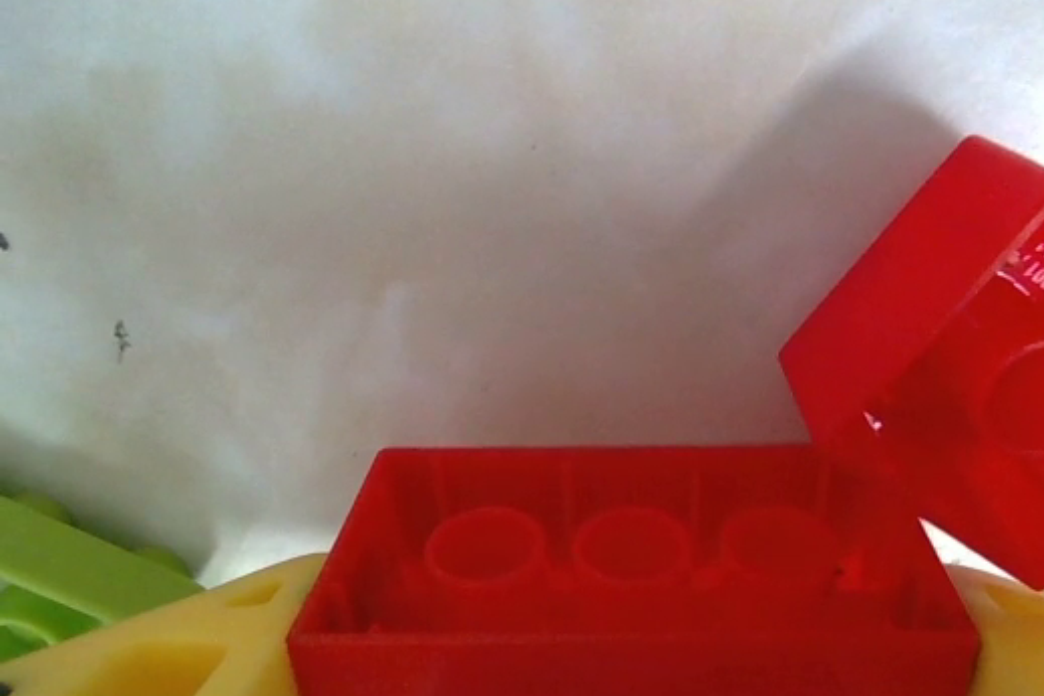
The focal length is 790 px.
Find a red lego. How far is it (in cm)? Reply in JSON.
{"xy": [721, 612], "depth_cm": 7.4}
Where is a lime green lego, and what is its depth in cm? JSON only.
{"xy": [69, 582], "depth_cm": 9.2}
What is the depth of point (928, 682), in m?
0.072
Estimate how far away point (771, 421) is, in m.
0.100
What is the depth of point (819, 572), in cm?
7.9
